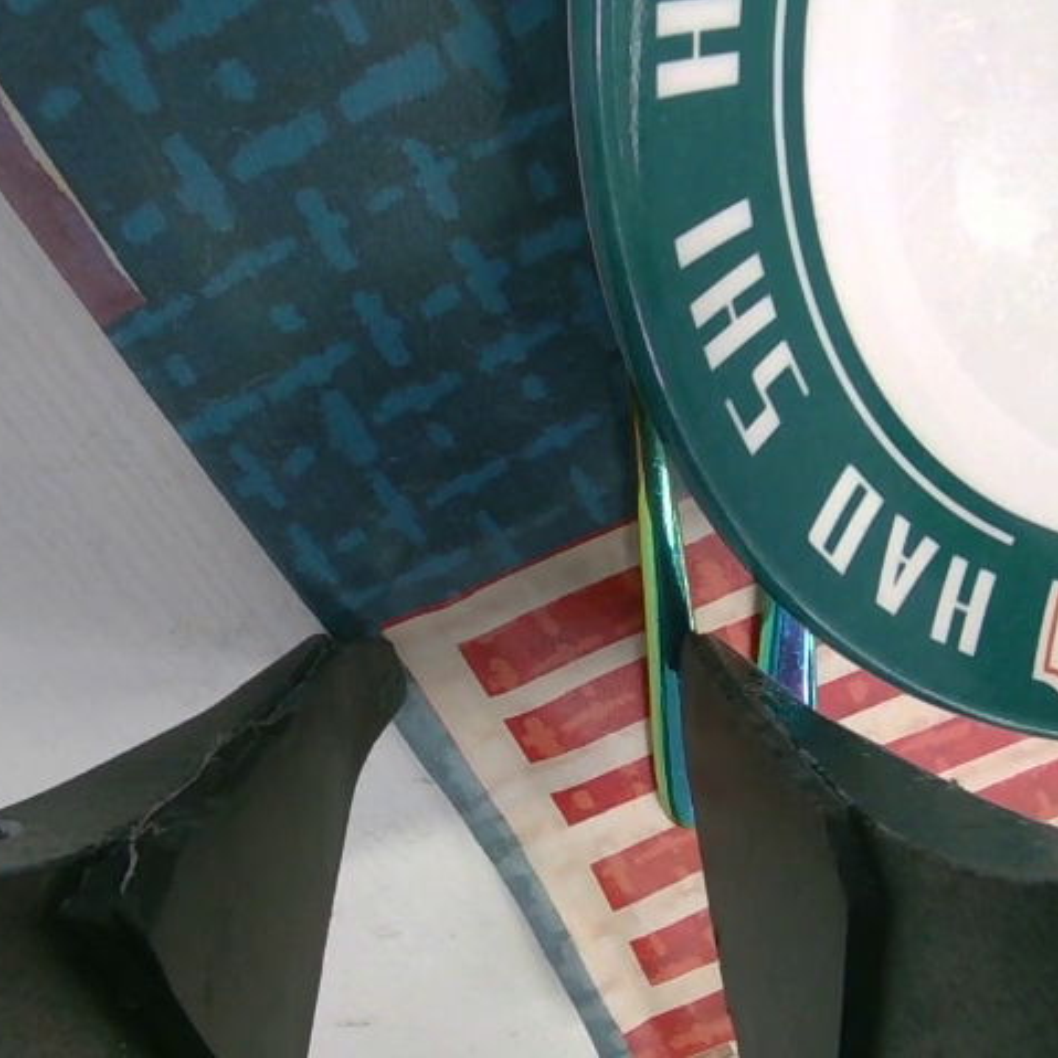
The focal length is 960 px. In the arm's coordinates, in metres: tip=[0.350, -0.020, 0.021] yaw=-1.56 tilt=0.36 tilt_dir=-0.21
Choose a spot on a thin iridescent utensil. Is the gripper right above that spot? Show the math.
Thin iridescent utensil: pixel (661, 533)
Spot straight below the gripper: (516, 645)
Gap right in the image ≈ 0.021 m
Gap up in the image ≈ 0.020 m
Image right, in the arm's axes = (cos(yaw), sin(yaw)) = (cos(-1.56), sin(-1.56)) = (0.011, -1.000)
Image up, in the arm's axes = (-sin(yaw), cos(yaw)) = (1.000, 0.011)
Move = gap right × image right + gap up × image up = 0.021 × (0.011, -1.000) + 0.020 × (1.000, 0.011) = (0.020, -0.021) m
Target = tip + move = (0.350, -0.020) + (0.020, -0.021) = (0.370, -0.041) m
Length of the move = √(0.020² + (-0.021)²) = 0.029 m
Lined up (within 0.02 m)? 0.029 ≥ 0.02, so no
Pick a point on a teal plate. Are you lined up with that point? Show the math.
Teal plate: pixel (1006, 316)
Spot straight below the gripper: (516, 645)
Gap right in the image ≈ 0.064 m
Gap up in the image ≈ 0.053 m
Image right, in the arm's axes = (cos(yaw), sin(yaw)) = (cos(-1.56), sin(-1.56)) = (0.011, -1.000)
Image up, in the arm's axes = (-sin(yaw), cos(yaw)) = (1.000, 0.011)
Move = gap right × image right + gap up × image up = 0.064 × (0.011, -1.000) + 0.053 × (1.000, 0.011) = (0.054, -0.063) m
Target = tip + move = (0.350, -0.020) + (0.054, -0.063) = (0.404, -0.083) m
Length of the move = √(0.054² + (-0.063)²) = 0.083 m
Lined up (within 0.02 m)? 0.083 ≥ 0.02, so no
